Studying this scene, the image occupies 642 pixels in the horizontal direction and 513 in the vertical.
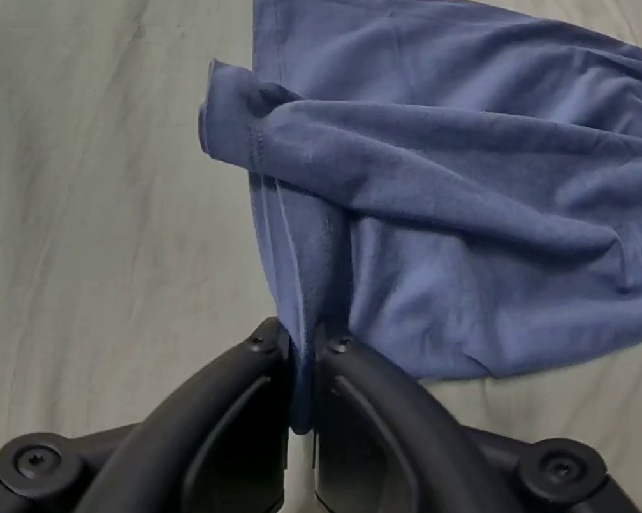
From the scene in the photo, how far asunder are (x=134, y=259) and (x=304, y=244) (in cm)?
7.5

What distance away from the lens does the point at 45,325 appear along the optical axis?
0.428 ft

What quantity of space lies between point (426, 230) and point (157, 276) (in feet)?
0.39

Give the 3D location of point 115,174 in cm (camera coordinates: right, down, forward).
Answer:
(-10.1, -3.6, 15.6)

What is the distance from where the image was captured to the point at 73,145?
0.16m

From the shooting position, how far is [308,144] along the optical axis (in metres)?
0.15

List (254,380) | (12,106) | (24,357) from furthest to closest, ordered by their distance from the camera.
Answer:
1. (12,106)
2. (24,357)
3. (254,380)

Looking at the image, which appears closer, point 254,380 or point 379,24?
point 254,380

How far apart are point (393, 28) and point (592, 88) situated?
0.531 ft

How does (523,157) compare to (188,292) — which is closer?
(188,292)

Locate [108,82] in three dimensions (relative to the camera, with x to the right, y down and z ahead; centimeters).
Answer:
(-12.6, -9.6, 17.1)

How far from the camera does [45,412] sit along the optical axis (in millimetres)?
120

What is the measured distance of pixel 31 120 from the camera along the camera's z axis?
6.14 inches

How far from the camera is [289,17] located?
0.648 ft

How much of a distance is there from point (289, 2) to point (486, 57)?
14.0cm

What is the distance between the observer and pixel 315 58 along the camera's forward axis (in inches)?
7.29

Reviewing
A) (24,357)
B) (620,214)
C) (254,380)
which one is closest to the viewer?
(254,380)

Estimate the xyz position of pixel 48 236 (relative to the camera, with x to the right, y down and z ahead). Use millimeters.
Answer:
(-128, -2, 141)

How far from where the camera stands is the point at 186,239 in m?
0.15

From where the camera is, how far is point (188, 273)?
5.89 inches

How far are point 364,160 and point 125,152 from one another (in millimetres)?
119

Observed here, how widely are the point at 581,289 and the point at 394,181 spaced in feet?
0.40

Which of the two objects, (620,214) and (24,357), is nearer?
(24,357)
